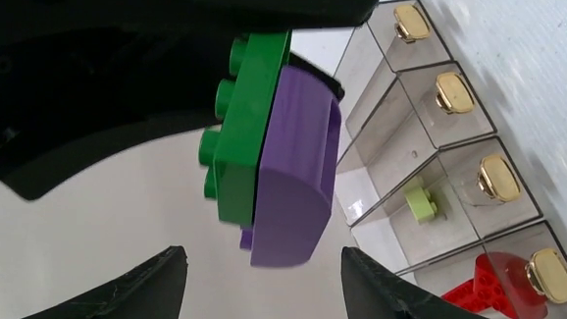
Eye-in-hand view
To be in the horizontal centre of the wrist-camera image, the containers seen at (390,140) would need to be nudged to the left.
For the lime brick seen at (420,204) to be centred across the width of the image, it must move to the left.
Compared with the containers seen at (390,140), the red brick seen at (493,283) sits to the right in the photo.
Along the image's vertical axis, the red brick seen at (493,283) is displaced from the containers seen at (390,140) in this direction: down.
